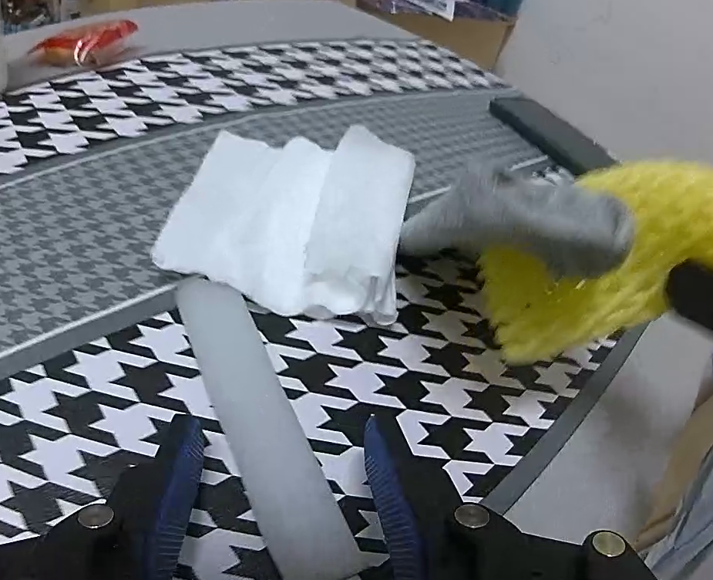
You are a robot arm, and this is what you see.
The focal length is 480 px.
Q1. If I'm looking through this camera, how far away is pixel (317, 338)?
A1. 16.8 cm or so.

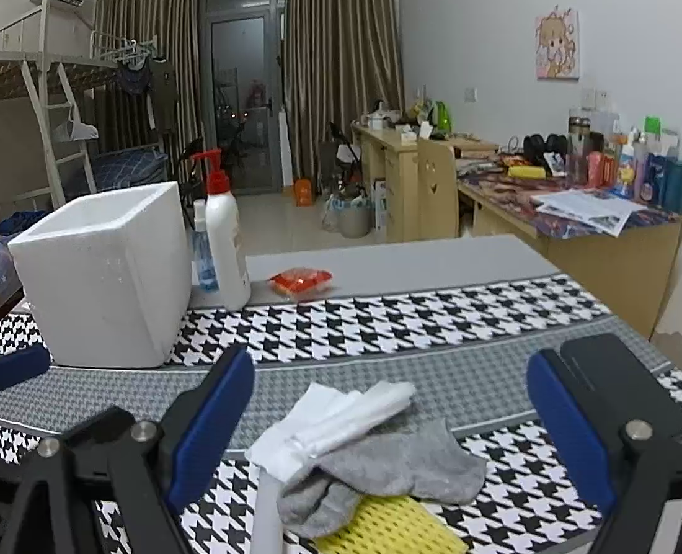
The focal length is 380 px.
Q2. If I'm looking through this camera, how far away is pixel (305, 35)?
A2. 321.2 cm or so.

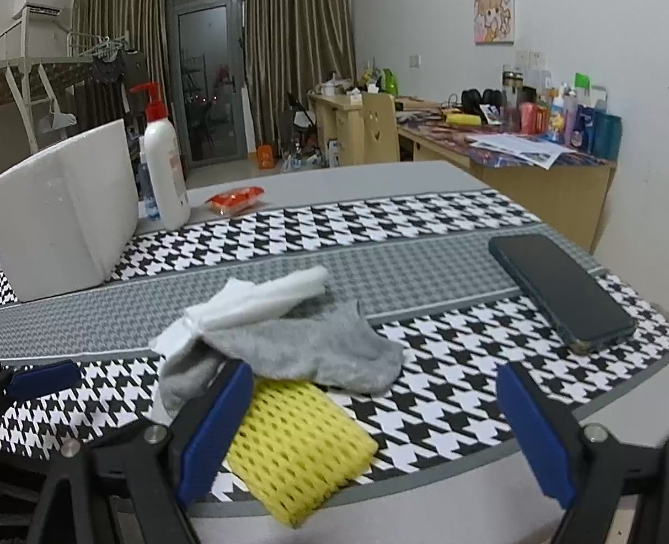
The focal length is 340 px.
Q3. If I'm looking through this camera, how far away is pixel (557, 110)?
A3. 81.9 cm or so.

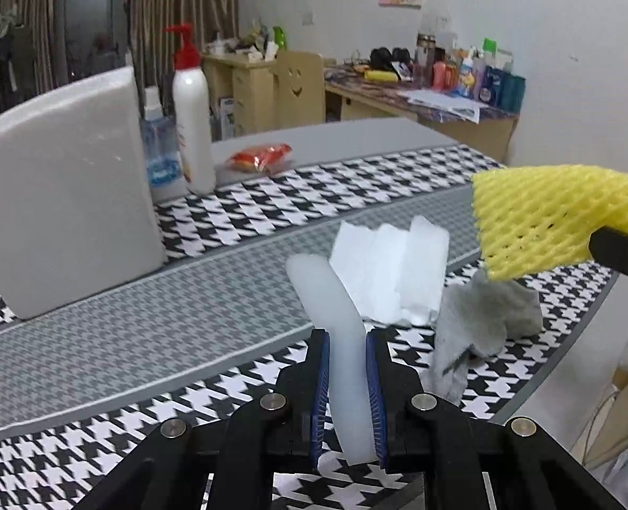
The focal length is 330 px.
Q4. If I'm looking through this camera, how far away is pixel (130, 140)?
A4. 19.2 cm or so.

